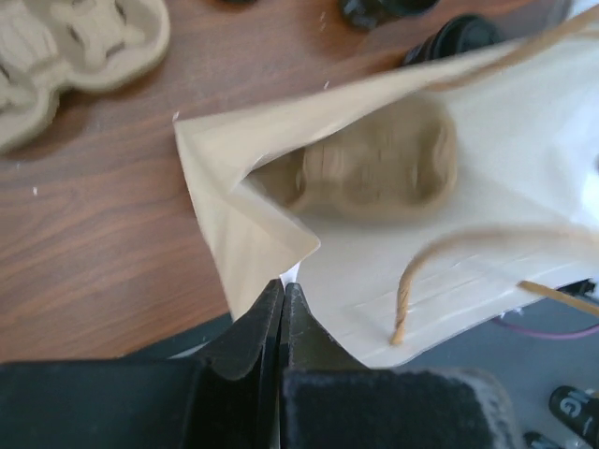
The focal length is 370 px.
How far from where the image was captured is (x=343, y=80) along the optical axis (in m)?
0.431

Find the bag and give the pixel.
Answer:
(244, 215)

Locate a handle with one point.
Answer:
(434, 248)

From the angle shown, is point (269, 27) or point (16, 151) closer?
point (16, 151)

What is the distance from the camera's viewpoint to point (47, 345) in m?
0.374

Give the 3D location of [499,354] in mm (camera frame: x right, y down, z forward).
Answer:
(325, 214, 606)

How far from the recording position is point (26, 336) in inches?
14.40

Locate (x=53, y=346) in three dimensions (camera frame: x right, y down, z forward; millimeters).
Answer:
(-263, 124, 376)

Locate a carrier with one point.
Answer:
(384,168)

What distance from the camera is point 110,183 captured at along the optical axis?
0.366m

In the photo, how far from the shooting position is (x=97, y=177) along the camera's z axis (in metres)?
0.361

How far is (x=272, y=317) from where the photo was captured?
101mm

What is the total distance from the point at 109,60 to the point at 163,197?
13.6 centimetres

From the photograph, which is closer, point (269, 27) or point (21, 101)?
point (21, 101)

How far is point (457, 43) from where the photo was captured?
34.8 centimetres

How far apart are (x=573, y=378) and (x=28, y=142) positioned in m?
0.920

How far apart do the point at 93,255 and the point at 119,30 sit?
0.715 ft

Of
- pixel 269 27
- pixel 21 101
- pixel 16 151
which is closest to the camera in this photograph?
pixel 21 101

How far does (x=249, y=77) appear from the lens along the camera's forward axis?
15.47 inches

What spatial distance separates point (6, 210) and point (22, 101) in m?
0.106
